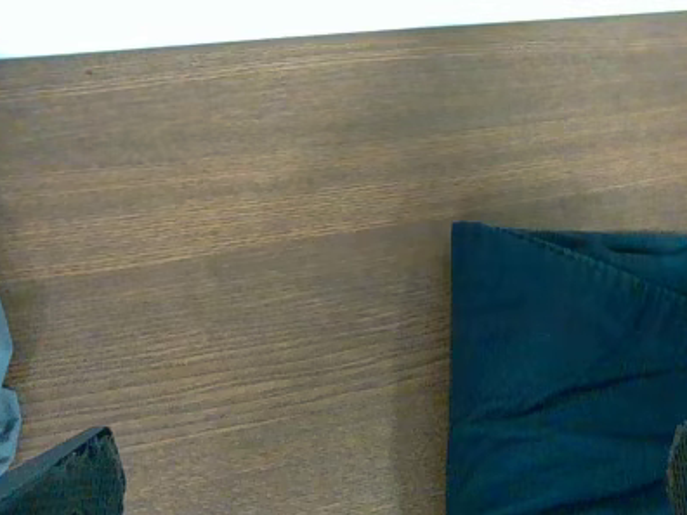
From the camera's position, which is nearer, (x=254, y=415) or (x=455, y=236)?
(x=254, y=415)

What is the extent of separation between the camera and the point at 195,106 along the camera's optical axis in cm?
37.7

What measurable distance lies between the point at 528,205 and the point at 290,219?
16.3 cm

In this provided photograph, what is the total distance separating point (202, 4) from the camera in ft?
1.16

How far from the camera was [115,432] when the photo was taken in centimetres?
32.0

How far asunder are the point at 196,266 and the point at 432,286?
0.479 feet

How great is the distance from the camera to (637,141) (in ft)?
1.33

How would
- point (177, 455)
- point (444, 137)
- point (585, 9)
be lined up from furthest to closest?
1. point (585, 9)
2. point (444, 137)
3. point (177, 455)

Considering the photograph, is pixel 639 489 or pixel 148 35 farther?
pixel 148 35

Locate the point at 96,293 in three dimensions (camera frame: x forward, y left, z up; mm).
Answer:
(339, 142, -21)

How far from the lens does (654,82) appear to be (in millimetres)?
422

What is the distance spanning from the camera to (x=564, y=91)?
41.1 centimetres

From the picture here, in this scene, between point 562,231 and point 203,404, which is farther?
point 562,231

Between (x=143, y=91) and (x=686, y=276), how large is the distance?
0.38 m

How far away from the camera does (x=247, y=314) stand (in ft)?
1.13

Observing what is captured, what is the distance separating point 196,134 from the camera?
0.37 meters

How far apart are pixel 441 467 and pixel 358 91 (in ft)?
0.83

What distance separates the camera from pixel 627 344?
1.160ft

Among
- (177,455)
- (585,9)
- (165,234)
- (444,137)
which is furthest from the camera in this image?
(585,9)

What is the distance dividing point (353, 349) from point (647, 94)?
30.5 cm

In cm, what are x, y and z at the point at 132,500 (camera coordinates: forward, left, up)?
(31.1, 11.2, -13.0)

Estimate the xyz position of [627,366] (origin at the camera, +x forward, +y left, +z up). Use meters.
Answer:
(0.351, -0.185, -0.071)

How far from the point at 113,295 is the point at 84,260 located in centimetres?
2.7
